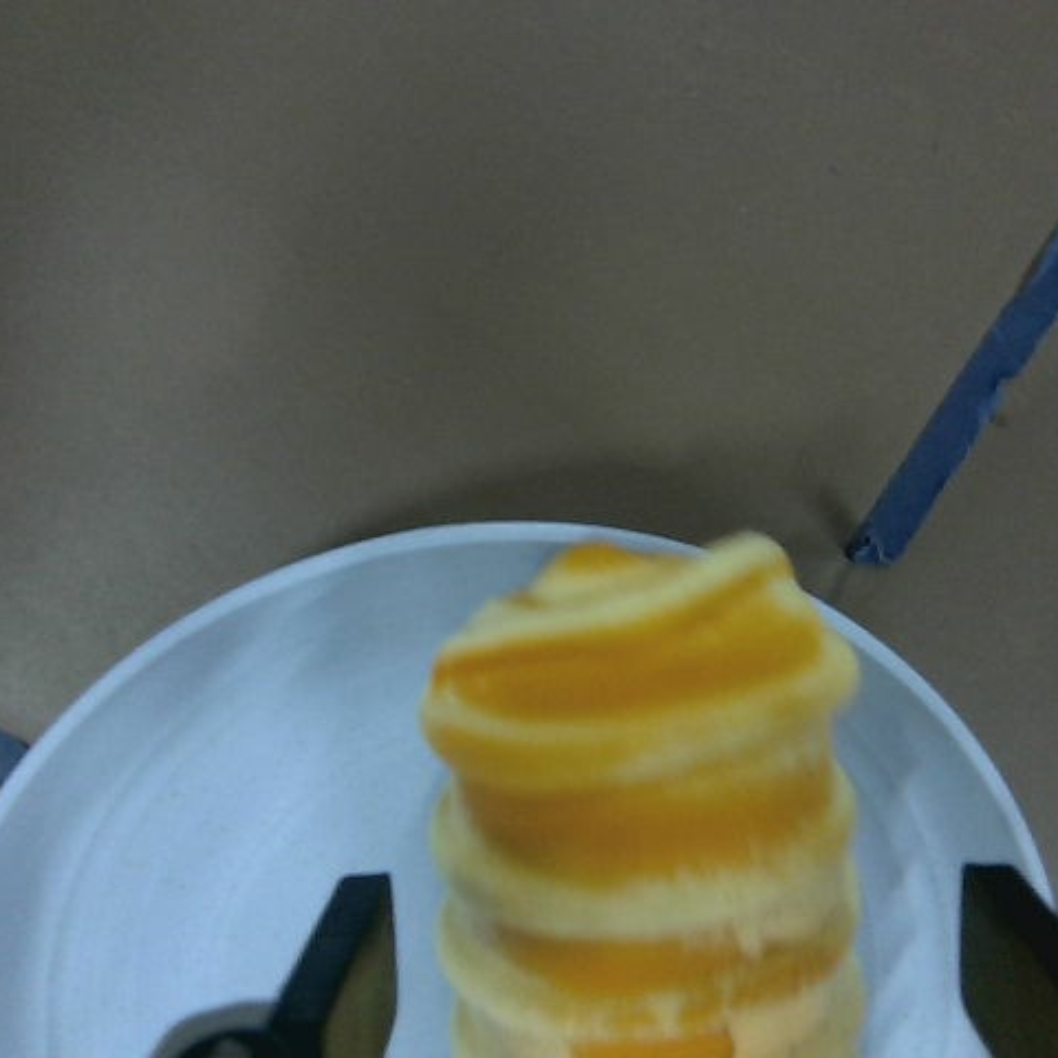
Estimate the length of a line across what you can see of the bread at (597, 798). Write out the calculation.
Real size ≈ 6.7 cm
Opposite edges: (436, 802), (851, 794)
Size in pixels = √((851 - 436)² + (802 - 794)²) = 415 px
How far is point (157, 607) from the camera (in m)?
0.188
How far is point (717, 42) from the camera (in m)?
0.184
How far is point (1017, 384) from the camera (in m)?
0.197
